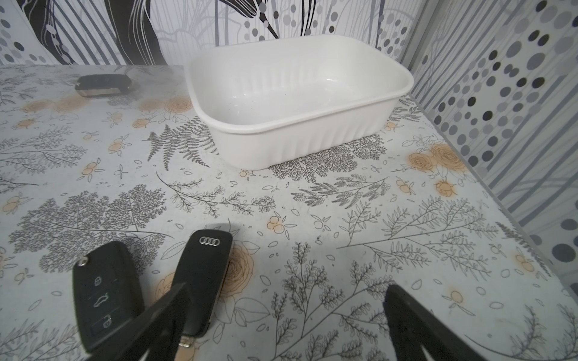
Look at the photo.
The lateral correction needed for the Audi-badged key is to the left.
